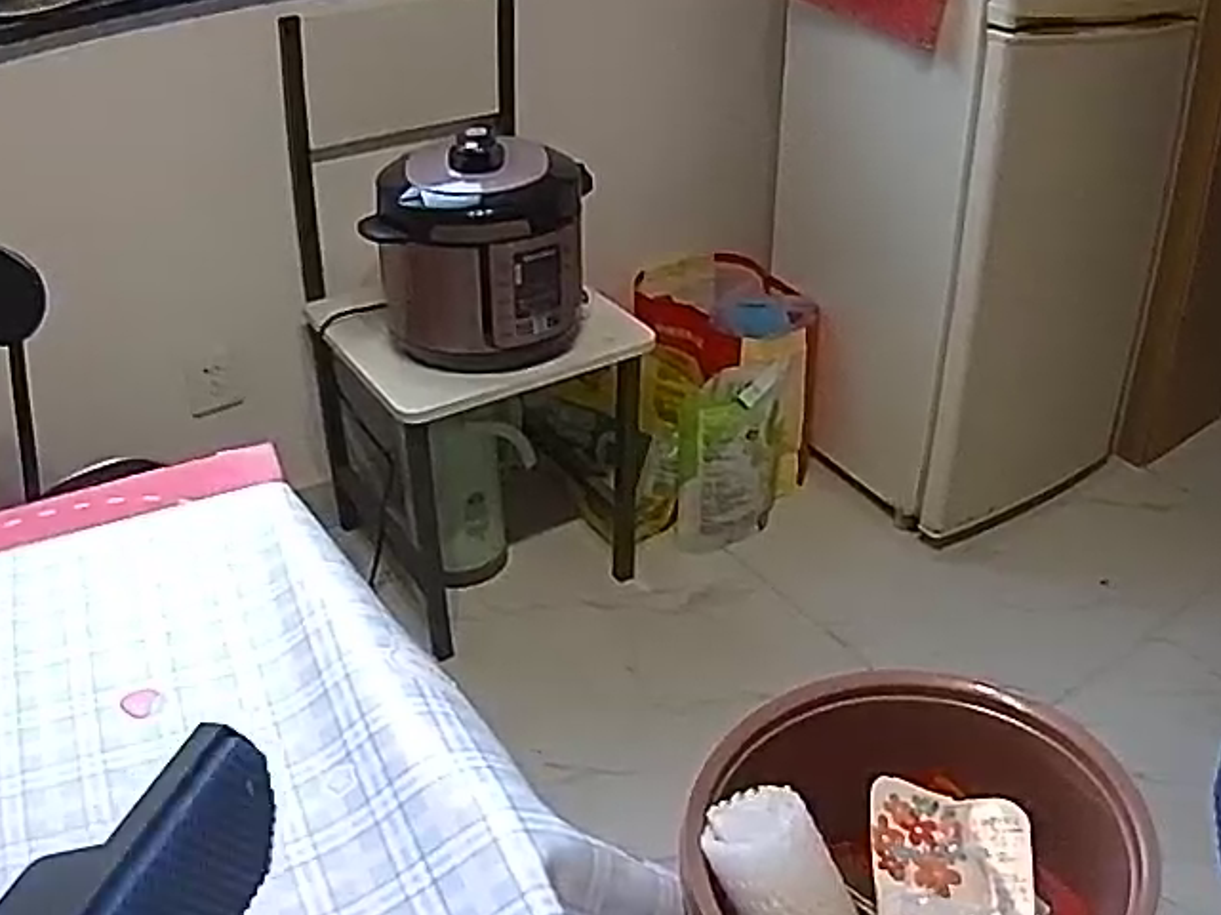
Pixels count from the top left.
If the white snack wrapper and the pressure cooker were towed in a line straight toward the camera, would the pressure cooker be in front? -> No.
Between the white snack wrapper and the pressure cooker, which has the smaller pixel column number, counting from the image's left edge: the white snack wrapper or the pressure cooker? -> The pressure cooker.
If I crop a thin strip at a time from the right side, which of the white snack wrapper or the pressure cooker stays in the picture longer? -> The pressure cooker.
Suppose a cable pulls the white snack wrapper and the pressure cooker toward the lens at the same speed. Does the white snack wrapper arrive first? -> Yes.
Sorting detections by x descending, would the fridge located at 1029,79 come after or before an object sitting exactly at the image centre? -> Before.
